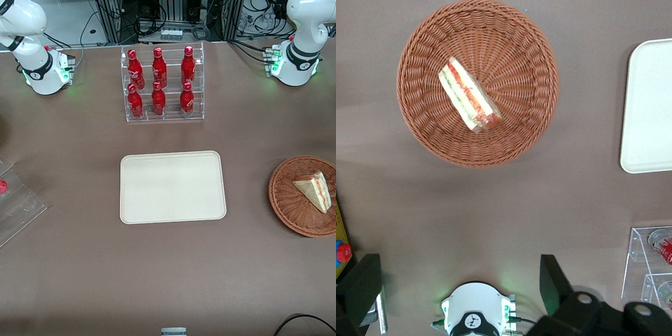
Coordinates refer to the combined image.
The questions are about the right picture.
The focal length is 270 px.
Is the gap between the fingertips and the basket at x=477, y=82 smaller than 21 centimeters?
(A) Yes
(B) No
B
